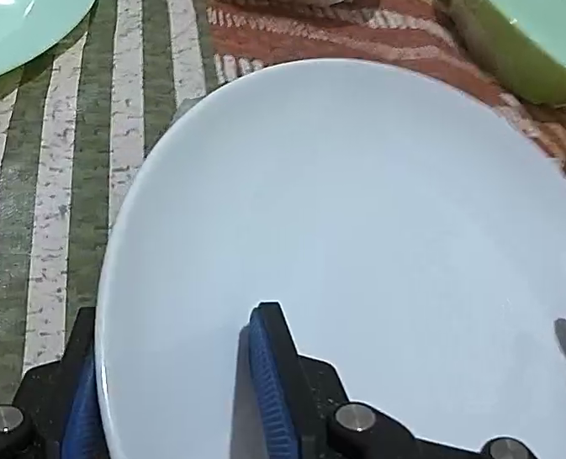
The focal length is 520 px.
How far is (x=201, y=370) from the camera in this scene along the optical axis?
0.373ft

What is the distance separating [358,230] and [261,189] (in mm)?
36

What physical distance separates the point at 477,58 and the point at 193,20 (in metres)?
0.19

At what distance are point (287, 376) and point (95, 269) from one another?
7.7 cm

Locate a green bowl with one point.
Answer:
(528, 26)

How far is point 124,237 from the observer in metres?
0.11

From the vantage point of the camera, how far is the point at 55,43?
0.576 ft

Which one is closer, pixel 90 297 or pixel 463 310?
pixel 90 297

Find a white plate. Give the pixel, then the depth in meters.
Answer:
[360,270], 0.158 meters

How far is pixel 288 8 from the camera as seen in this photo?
24.8 centimetres

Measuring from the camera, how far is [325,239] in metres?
0.16

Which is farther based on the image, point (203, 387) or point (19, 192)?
point (19, 192)

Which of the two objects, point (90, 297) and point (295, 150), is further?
point (295, 150)

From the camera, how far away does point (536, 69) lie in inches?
10.72

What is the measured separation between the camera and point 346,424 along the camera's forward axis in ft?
0.27

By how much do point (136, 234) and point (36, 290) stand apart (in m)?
0.04

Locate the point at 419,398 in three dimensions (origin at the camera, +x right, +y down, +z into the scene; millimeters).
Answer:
(42, 50, 145)

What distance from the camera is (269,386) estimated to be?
9.6 centimetres

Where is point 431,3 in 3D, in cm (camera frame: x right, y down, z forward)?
(10.6, -14.9, 31.8)
